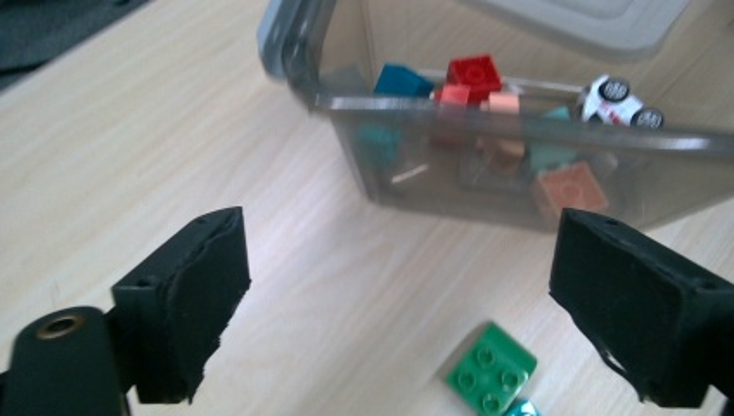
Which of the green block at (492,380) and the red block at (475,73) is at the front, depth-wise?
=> It looks like the green block is nearer.
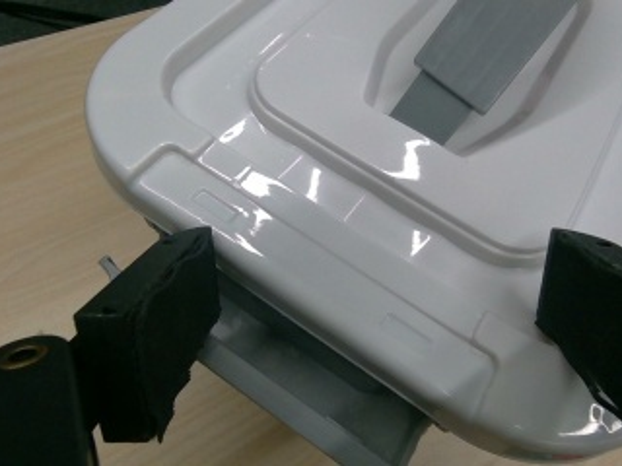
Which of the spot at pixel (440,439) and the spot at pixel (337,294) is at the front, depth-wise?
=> It looks like the spot at pixel (337,294) is nearer.
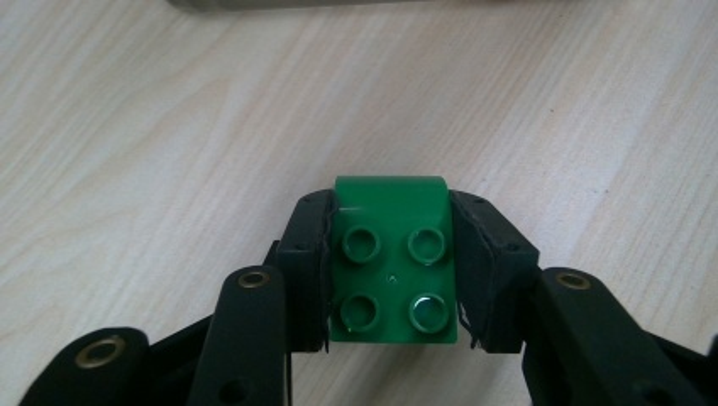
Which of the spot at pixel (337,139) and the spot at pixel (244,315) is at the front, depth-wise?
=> It looks like the spot at pixel (244,315) is nearer.
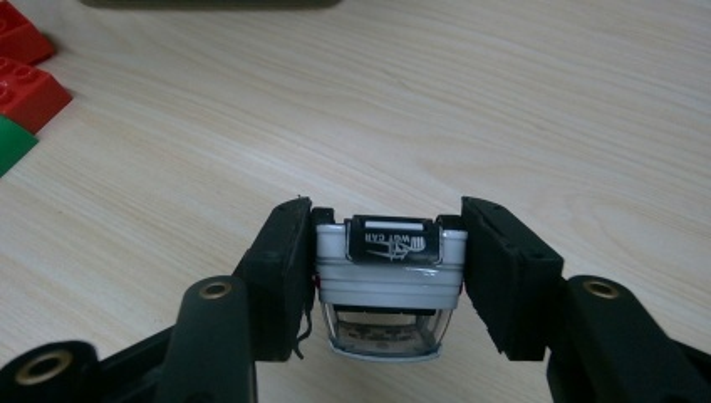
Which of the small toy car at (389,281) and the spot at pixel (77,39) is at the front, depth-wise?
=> It looks like the small toy car at (389,281) is nearer.
